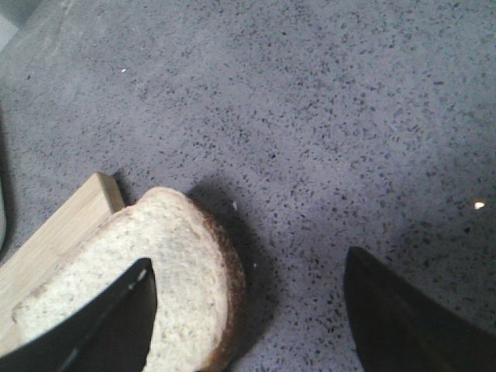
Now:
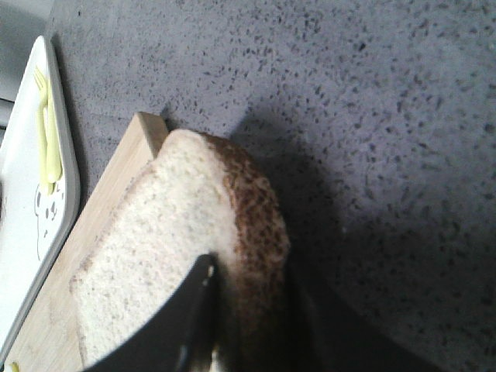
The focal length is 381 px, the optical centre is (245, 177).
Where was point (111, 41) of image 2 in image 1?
[64, 109]
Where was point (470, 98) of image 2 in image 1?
[327, 193]
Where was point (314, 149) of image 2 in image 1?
[239, 213]
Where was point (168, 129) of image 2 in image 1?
[120, 188]
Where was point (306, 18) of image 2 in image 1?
[240, 132]
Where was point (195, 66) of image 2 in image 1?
[151, 145]
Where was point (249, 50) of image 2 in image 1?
[198, 143]
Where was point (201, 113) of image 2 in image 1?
[152, 180]
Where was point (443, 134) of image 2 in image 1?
[313, 211]
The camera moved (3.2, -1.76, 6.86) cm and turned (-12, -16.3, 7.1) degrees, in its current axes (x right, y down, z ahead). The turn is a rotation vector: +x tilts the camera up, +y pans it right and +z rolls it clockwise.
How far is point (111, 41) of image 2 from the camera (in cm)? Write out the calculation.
Match in image 1: (64, 109)
Lens distortion: small
Corrected for the turn = (64, 109) rotated by (12, 16.3, -7.1) degrees = (167, 49)
Shift in x = 167 - 111 = 56 px
Pixels from centre = 167 - 245 = -78 px
Depth = (focal length × move right - pixels from centre × move ahead) / shift = (381 × 3.2 - (-78) × 6.86) / 56 = (1219.2 - (-535.08)) / 56 = 1754.28 / 56 = 31.3 cm
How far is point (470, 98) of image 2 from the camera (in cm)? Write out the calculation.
Match in image 1: (327, 193)
Lens distortion: small
Corrected for the turn = (327, 193) rotated by (12, 16.3, -7.1) degrees = (450, 90)
Shift in x = 450 - 470 = -20 px
Pixels from centre = 450 - 245 = 205 px
Depth = (focal length × move right - pixels from centre × move ahead) / shift = (381 × 3.2 - 205 × 6.86) / (-20) = (1219.2 - 1406.3) / (-20) = -187.1 / (-20) = 9.4 cm
